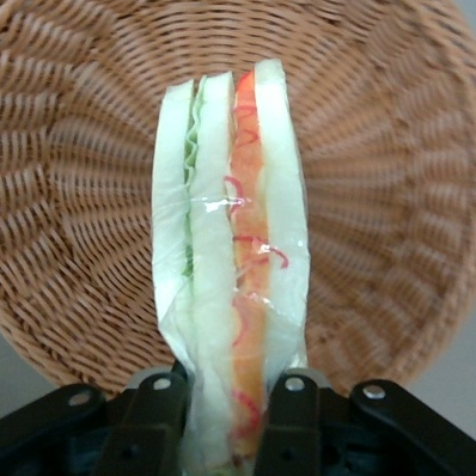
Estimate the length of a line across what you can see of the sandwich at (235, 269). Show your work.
True size ≈ 5.0 cm
Endpoints: (153, 269), (310, 269)
Apparent size = 310 − 153 = 157 px
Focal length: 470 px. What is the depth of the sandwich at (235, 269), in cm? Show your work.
Depth = focal length × true size ÷ apparent size = 470 × 5.0 ÷ 157 = 15.0 cm
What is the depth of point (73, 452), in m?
0.10
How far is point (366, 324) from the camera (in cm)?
27.8
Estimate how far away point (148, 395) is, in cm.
11.3
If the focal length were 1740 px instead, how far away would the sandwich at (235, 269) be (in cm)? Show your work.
Depth = focal length × true size ÷ apparent size = 1740 × 5.0 ÷ 157 = 55.4 cm
